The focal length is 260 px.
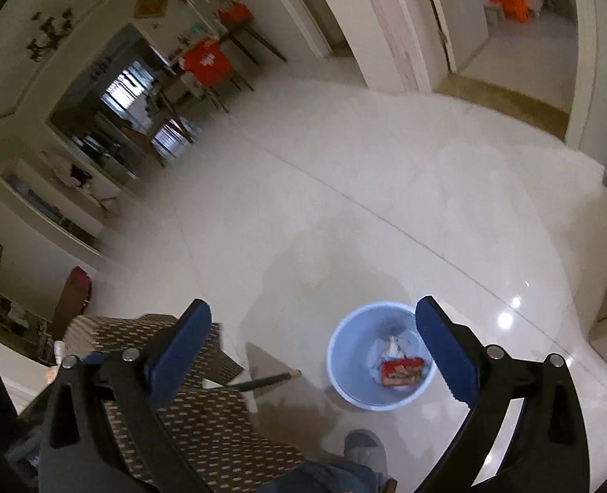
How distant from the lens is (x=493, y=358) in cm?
6.4

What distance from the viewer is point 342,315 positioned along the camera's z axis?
870 mm

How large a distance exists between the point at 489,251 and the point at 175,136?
3.621m

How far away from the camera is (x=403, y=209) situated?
36.86 inches

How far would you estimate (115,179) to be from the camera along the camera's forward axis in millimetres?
3545

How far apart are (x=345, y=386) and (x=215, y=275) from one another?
0.973 meters

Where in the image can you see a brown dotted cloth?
[196, 420]

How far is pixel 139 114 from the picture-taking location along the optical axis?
3599 millimetres

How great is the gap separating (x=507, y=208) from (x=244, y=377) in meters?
1.215

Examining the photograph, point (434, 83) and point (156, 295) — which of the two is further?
point (156, 295)

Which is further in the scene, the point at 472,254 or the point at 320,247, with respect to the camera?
the point at 320,247

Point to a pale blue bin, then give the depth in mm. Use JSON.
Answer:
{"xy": [345, 353], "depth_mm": 597}

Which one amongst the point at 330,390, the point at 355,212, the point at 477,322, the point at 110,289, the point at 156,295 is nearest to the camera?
the point at 477,322

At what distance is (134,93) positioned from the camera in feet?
10.896

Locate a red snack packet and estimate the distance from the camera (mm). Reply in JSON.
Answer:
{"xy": [403, 370], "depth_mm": 614}

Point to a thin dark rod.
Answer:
(266, 380)

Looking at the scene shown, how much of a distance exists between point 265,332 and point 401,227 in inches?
26.34

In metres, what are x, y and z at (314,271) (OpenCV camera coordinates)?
(0.045, 0.099, 1.008)

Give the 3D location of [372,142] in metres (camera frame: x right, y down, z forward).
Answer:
(0.344, -0.518, 1.176)

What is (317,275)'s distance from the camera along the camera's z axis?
3.256ft

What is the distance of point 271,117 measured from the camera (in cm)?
181.4
